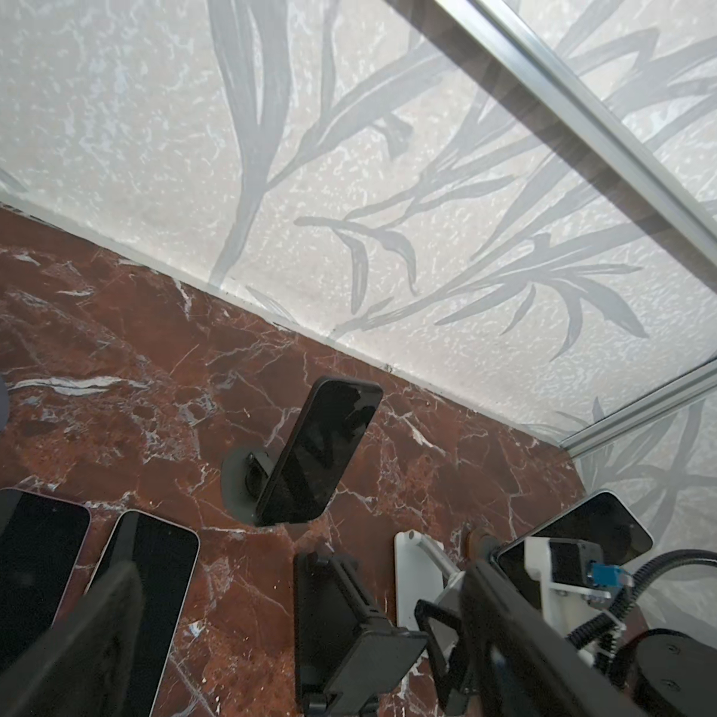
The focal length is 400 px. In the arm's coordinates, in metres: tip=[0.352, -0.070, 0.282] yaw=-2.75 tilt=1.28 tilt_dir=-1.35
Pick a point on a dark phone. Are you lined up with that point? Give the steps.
Dark phone: at (329, 429)
Spot straight below the gripper: (87, 710)
Error right in the picture ≈ 0.113 m
Error up in the picture ≈ 0.166 m
Picture right, in the arm's axes = (cos(yaw), sin(yaw)) = (cos(-2.75), sin(-2.75)) = (-0.924, -0.382)
Picture up, in the arm's axes = (-sin(yaw), cos(yaw)) = (0.382, -0.924)
Move = error right × picture right + error up × picture up = 0.113 × (-0.924, -0.382) + 0.166 × (0.382, -0.924) = (-0.041, -0.197) m
New position = tip + move = (0.352, -0.070) + (-0.041, -0.197) = (0.311, -0.267) m
Distance to move = √((-0.041)² + (-0.197)²) = 0.201 m
Lined up (within 0.02 m)? 0.201 ≥ 0.02, so no
